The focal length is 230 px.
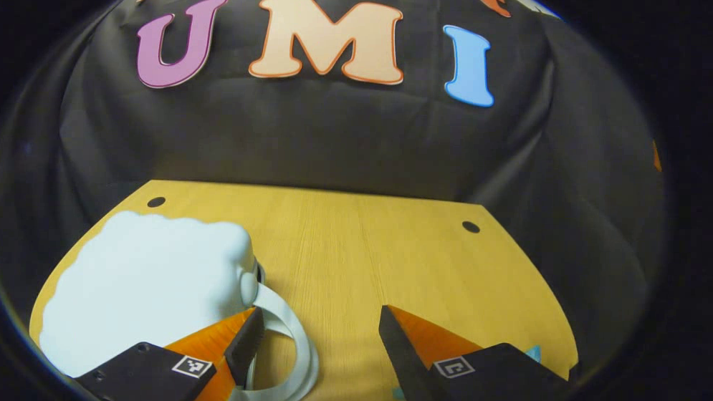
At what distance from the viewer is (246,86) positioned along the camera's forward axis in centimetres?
41.2

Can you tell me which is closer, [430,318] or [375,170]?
[430,318]

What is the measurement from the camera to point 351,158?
0.561 m

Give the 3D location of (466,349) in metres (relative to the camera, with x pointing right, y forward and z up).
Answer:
(0.058, 0.079, -0.078)

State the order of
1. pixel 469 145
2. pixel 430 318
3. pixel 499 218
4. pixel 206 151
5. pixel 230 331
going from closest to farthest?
pixel 230 331
pixel 430 318
pixel 206 151
pixel 469 145
pixel 499 218

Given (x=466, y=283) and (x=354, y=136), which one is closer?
(x=466, y=283)

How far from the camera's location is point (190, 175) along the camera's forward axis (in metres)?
0.519

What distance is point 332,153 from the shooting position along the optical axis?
1.791ft

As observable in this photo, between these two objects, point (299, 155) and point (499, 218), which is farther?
point (499, 218)

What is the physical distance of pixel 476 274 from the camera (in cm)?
39.4

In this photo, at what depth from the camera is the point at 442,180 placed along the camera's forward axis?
633 mm

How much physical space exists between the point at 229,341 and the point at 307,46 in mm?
556

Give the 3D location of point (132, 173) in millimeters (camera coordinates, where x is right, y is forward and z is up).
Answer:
(-700, 462, 121)

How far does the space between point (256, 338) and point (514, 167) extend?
2.708ft

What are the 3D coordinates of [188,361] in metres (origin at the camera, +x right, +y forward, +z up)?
(-0.063, 0.049, -0.071)

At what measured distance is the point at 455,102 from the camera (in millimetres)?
510

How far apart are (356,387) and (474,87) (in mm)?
743

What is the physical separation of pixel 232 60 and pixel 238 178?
0.352 metres

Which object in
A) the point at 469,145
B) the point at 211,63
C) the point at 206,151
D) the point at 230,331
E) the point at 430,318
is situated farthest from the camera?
the point at 469,145

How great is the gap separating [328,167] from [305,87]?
0.233 m

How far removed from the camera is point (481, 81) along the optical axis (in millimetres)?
483

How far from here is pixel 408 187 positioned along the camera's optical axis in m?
0.636

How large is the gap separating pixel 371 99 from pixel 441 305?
49.0 centimetres
